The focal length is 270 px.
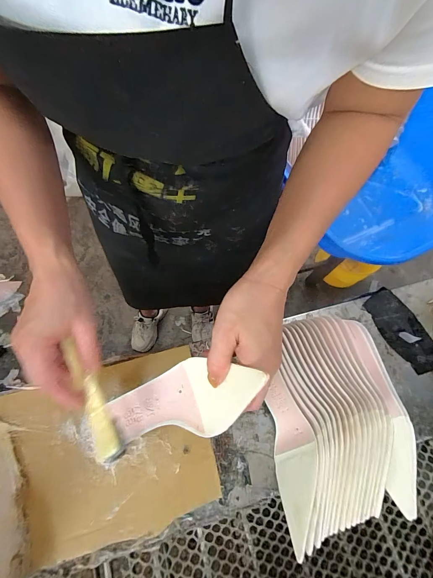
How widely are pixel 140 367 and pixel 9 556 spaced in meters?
0.220

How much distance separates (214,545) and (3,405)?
1.117 feet

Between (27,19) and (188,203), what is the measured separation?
0.217 meters

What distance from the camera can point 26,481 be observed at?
314 millimetres

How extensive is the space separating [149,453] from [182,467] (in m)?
0.044

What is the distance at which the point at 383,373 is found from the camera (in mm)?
423

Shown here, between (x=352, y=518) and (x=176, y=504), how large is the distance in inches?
8.21

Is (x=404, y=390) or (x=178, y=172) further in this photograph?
(x=404, y=390)

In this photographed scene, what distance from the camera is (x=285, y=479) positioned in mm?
365

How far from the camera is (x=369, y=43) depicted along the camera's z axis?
0.166m

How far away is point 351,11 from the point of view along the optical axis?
5.58 inches

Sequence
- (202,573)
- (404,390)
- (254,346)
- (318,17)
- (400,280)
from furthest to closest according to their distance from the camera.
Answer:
1. (400,280)
2. (404,390)
3. (202,573)
4. (254,346)
5. (318,17)

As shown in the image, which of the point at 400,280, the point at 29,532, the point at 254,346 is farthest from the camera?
the point at 400,280

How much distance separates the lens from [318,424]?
362mm

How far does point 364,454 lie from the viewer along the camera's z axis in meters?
0.343

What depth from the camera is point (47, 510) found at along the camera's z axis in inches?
12.13

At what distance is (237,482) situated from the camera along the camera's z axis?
1.252ft

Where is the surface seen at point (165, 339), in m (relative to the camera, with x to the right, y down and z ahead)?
(-0.221, 0.217, 1.169)

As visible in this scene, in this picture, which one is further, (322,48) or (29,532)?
(29,532)

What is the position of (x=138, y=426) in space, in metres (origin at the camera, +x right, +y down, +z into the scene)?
(-0.087, 0.153, 0.300)

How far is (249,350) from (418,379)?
0.406 metres

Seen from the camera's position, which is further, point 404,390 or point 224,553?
point 404,390

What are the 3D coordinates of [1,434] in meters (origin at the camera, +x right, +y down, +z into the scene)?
(-0.254, 0.172, 0.319)
